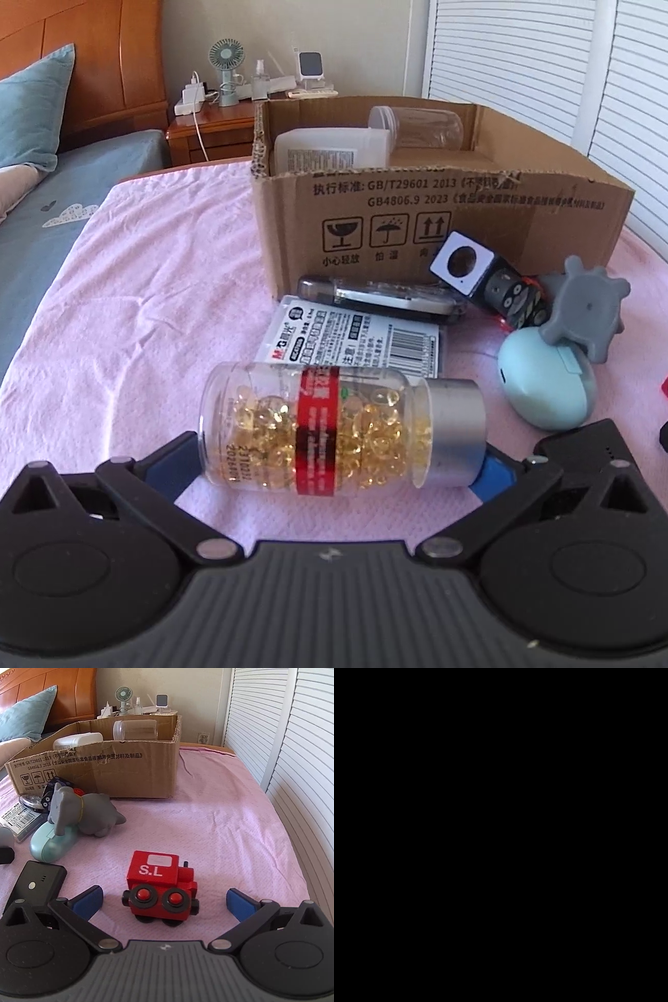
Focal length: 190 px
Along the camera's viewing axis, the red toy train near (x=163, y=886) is 127mm out.
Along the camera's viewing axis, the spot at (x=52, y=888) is 139mm out.
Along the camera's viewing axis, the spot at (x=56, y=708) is 863mm out.
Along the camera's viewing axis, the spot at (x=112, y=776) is 214mm out.
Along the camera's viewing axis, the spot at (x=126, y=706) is 946mm out.
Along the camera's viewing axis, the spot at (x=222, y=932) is 127mm out.
